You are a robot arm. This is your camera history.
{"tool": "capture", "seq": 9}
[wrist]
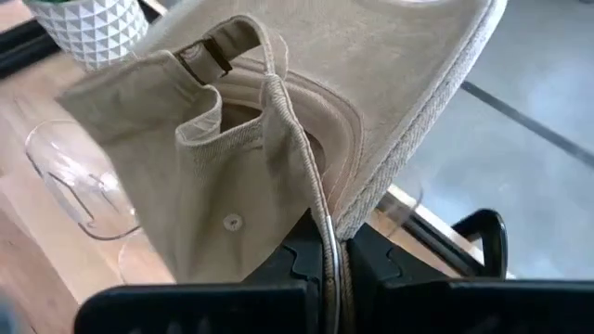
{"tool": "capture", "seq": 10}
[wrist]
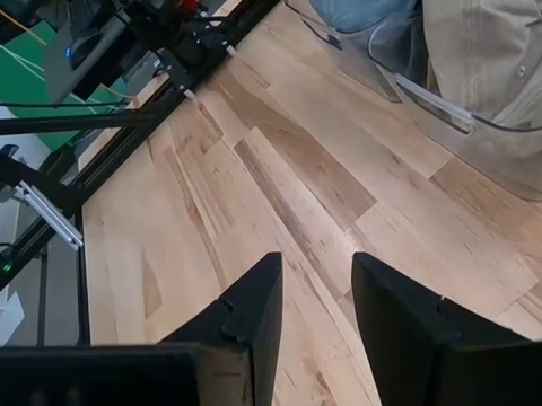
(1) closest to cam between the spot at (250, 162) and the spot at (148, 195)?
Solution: spot at (250, 162)
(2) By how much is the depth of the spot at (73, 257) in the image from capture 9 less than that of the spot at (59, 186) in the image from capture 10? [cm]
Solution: 33.3
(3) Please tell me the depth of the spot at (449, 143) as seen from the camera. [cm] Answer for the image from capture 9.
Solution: 147.8
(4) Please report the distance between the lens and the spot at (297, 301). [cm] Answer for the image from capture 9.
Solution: 3.4
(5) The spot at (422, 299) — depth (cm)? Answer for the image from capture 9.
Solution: 4.3
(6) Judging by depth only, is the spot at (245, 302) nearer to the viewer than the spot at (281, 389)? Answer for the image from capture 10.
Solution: Yep
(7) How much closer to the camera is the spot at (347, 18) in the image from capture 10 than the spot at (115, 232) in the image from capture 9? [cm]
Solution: 5.3
